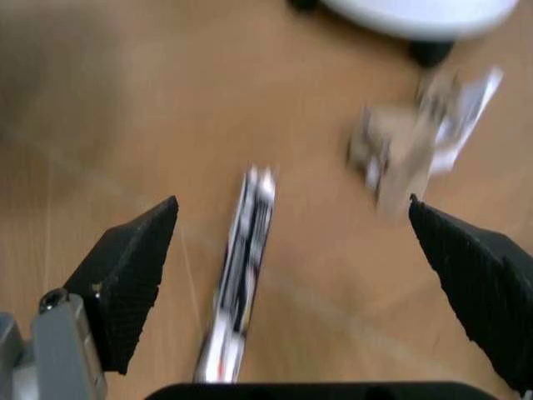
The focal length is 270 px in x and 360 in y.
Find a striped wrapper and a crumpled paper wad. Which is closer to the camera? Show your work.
Striped wrapper: at (241, 284), depth ≈ 24.8 cm
Crumpled paper wad: at (408, 142), depth ≈ 30.6 cm
Comparison: 24.8 < 30.6
Closer: striped wrapper
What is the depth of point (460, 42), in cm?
43.1
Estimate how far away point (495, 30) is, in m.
0.444
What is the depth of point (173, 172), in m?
0.328
